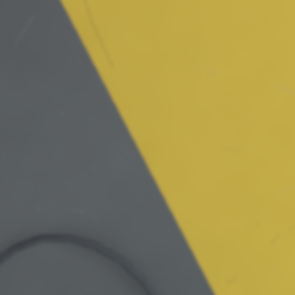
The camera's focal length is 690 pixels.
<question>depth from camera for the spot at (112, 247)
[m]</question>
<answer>around 0.324 metres</answer>
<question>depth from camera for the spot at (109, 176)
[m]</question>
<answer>around 0.311 metres</answer>
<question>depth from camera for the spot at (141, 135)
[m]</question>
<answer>around 0.304 metres</answer>
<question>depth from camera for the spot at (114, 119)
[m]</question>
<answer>around 0.301 metres</answer>
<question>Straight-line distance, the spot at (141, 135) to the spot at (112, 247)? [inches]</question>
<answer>around 2.3 inches</answer>
